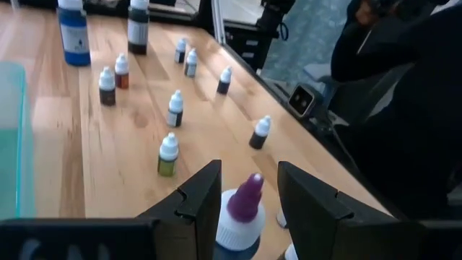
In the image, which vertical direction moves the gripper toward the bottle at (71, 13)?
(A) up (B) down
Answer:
A
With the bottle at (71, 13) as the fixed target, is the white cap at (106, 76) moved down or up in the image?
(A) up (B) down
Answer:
A
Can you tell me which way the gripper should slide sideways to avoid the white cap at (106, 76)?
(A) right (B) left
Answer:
A
